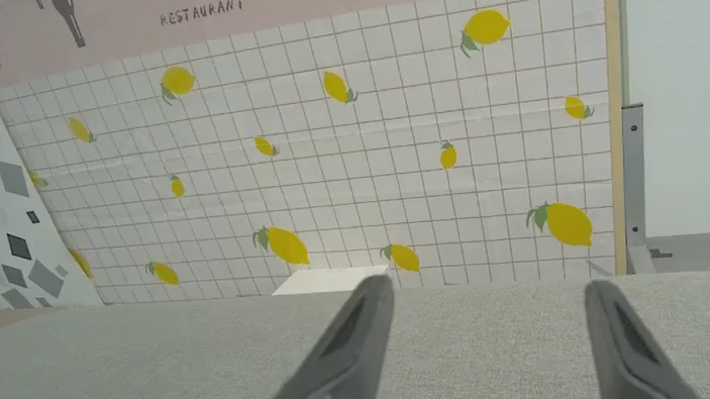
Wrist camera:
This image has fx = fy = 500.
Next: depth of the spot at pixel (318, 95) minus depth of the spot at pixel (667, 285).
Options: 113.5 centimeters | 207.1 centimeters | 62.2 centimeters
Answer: 62.2 centimeters
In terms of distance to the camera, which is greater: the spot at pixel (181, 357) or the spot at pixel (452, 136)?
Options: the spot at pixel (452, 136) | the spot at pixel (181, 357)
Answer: the spot at pixel (452, 136)
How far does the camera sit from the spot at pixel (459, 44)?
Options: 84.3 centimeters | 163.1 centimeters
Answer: 84.3 centimeters
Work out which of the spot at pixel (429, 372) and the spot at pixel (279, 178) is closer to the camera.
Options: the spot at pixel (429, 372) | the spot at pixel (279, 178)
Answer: the spot at pixel (429, 372)
